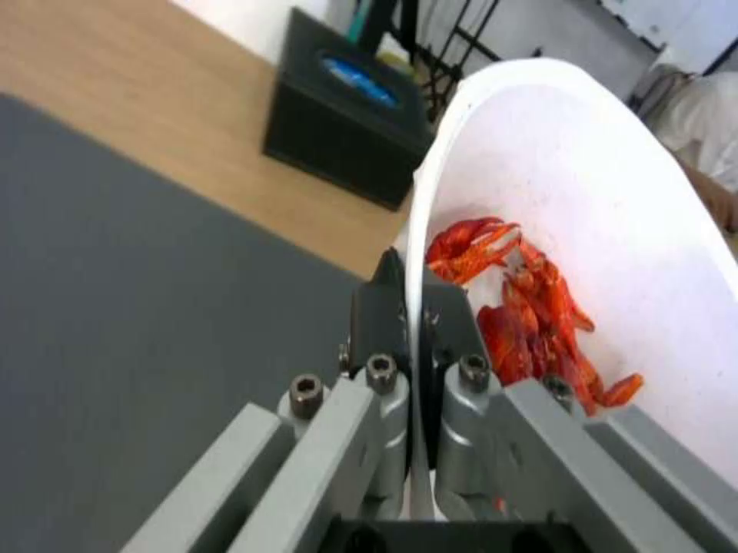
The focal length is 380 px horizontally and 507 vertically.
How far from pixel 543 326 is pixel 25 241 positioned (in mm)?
400

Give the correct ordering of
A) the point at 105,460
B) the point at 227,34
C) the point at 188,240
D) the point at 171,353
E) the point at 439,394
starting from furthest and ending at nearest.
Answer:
the point at 227,34 → the point at 188,240 → the point at 171,353 → the point at 105,460 → the point at 439,394

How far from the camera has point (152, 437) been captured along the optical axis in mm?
291

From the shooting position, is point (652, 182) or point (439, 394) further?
point (652, 182)

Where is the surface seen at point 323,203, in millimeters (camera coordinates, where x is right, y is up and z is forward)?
(-58, 77, 495)

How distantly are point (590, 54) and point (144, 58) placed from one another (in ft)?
10.676

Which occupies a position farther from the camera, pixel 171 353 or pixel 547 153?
pixel 171 353

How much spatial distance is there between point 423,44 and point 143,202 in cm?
288.9

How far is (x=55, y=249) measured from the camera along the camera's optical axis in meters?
0.315

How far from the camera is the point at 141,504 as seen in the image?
27.1 centimetres

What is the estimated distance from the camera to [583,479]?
0.064 metres

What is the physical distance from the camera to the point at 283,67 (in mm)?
432

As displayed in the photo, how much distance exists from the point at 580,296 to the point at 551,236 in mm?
35

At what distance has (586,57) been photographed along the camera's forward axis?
9.279 ft

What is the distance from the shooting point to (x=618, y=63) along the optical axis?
2.825m

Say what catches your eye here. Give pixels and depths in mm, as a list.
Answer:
- black rectangular box (347, 147): 487 mm

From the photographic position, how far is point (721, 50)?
2660mm

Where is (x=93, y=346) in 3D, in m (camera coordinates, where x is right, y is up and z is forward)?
(-0.221, -0.039, 0.299)
